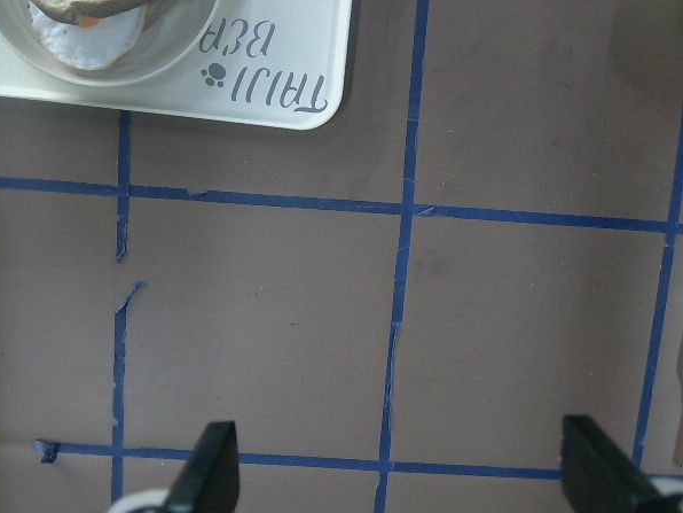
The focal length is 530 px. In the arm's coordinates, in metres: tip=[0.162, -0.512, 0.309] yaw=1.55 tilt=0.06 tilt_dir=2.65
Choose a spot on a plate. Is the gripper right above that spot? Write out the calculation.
Plate: pixel (182, 62)
Where the gripper would land: (362, 281)
Error right in the image ≈ -0.147 m
Error up in the image ≈ 0.189 m
Image right, in the arm's axes = (cos(yaw), sin(yaw)) = (cos(1.55), sin(1.55)) = (0.021, 1.000)
Image up, in the arm's axes = (-sin(yaw), cos(yaw)) = (-1.000, 0.021)
Move = error right × image right + error up × image up = -0.147 × (0.021, 1.000) + 0.189 × (-1.000, 0.021) = (-0.192, -0.143) m
Goal = tip + move = (0.162, -0.512) + (-0.192, -0.143) = (-0.030, -0.655) m
Length of the move = √((-0.192)² + (-0.143)²) = 0.239 m
Lined up (within 0.02 m)? 0.239 ≥ 0.02, so no
